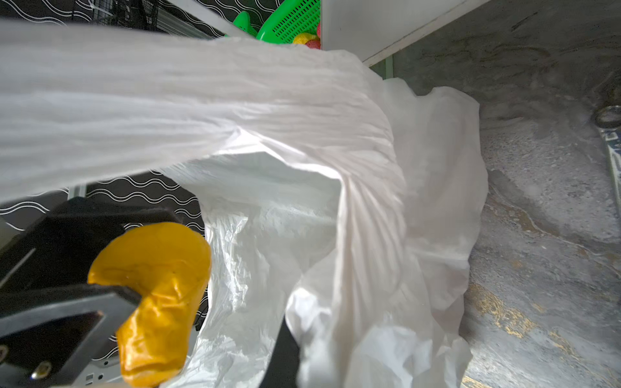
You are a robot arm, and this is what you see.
**Question:** From where the camera sits, does pixel (x=96, y=325) lie nearer than pixel (x=366, y=20)?
**Answer:** yep

**Question:** Determine whether pixel (x=542, y=255) or pixel (x=134, y=343) is closer to the camera.
**Answer:** pixel (x=134, y=343)

**Question:** What distance is there between pixel (x=134, y=343) and pixel (x=482, y=79), in centimetres? Just the number.
**Answer:** 39.8

